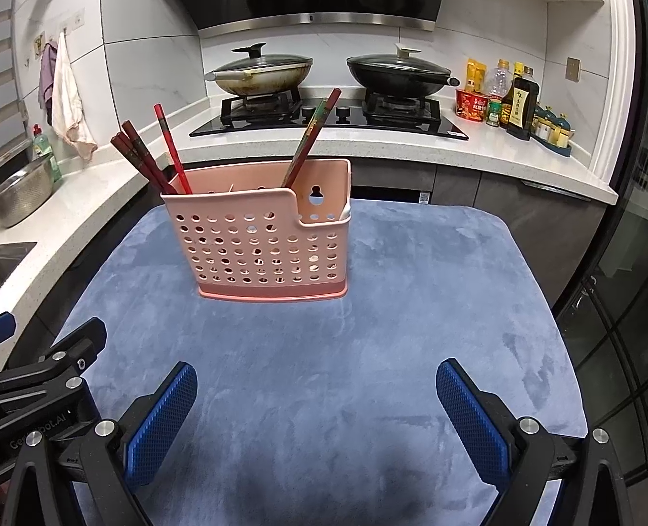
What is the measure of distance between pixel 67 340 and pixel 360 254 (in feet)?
1.159

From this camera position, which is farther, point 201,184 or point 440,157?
point 440,157

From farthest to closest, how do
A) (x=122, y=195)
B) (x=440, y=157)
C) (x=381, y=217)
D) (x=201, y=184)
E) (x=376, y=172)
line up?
(x=376, y=172) → (x=440, y=157) → (x=122, y=195) → (x=381, y=217) → (x=201, y=184)

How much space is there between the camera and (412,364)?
0.278 metres

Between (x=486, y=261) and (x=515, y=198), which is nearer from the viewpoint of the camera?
(x=486, y=261)

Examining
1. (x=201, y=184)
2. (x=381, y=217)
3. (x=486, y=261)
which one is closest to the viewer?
(x=201, y=184)

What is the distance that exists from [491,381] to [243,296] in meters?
0.298

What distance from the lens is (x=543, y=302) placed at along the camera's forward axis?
331 mm

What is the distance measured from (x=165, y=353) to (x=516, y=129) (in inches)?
44.40

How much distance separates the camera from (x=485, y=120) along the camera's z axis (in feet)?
2.936

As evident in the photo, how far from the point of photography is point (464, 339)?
297 millimetres

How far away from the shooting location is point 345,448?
21.7 centimetres

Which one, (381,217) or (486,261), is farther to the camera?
(381,217)

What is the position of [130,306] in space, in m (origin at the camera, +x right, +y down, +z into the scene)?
(-0.263, 0.055, 0.338)

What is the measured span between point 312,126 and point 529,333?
1.118ft

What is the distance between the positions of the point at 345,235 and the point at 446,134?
577 millimetres

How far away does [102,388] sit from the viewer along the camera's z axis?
0.246 m

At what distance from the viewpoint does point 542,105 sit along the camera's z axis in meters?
0.788

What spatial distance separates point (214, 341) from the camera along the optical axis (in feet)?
0.991

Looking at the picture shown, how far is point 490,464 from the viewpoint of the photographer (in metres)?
0.057

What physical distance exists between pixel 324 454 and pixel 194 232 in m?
0.245

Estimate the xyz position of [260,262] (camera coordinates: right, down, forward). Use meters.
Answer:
(-0.067, -0.001, 0.310)

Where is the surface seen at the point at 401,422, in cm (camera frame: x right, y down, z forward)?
(7.1, 14.3, 23.3)
